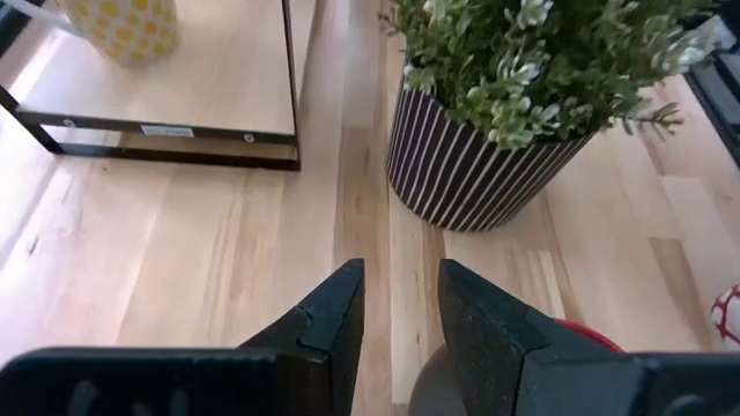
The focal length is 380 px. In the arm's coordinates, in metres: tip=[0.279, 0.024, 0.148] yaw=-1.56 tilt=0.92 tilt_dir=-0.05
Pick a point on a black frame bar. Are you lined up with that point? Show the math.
Black frame bar: at (31, 119)
Spot straight below the gripper: (369, 372)
Gap right in the image: about -0.251 m
Gap up in the image: about 0.159 m
Image right, in the arm's axes = (cos(yaw), sin(yaw)) = (cos(-1.56), sin(-1.56)) = (0.011, -1.000)
Image up, in the arm's axes = (-sin(yaw), cos(yaw)) = (1.000, 0.011)
Move = gap right * image right + gap up * image up = -0.251 * (0.011, -1.000) + 0.159 * (1.000, 0.011) = (0.156, 0.253) m
New position = tip + move = (0.279, 0.024) + (0.156, 0.253) = (0.435, 0.277) m
Length of the move = sqrt(0.156^2 + 0.253^2) = 0.297 m
Lined up (within 0.02 m)? 0.297 >= 0.02, so no
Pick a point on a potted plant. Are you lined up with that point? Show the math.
Potted plant: at (527, 71)
Spot straight below the gripper: (369, 372)
Gap right in the image: about 0.056 m
Gap up in the image: about 0.095 m
Image right, in the arm's axes = (cos(yaw), sin(yaw)) = (cos(-1.56), sin(-1.56)) = (0.011, -1.000)
Image up, in the arm's axes = (-sin(yaw), cos(yaw)) = (1.000, 0.011)
Move = gap right * image right + gap up * image up = 0.056 * (0.011, -1.000) + 0.095 * (1.000, 0.011) = (0.096, -0.055) m
New position = tip + move = (0.279, 0.024) + (0.096, -0.055) = (0.375, -0.031) m
Length of the move = sqrt(0.096^2 + (-0.055)^2) = 0.111 m
Lined up (within 0.02 m)? 0.111 >= 0.02, so no
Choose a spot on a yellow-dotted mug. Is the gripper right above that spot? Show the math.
Yellow-dotted mug: at (130, 27)
Spot straight below the gripper: (369, 372)
Gap right in the image: about -0.185 m
Gap up in the image: about 0.219 m
Image right, in the arm's axes = (cos(yaw), sin(yaw)) = (cos(-1.56), sin(-1.56)) = (0.011, -1.000)
Image up, in the arm's axes = (-sin(yaw), cos(yaw)) = (1.000, 0.011)
Move = gap right * image right + gap up * image up = -0.185 * (0.011, -1.000) + 0.219 * (1.000, 0.011) = (0.217, 0.187) m
New position = tip + move = (0.279, 0.024) + (0.217, 0.187) = (0.496, 0.211) m
Length of the move = sqrt(0.217^2 + 0.187^2) = 0.286 m
Lined up (within 0.02 m)? 0.286 >= 0.02, so no
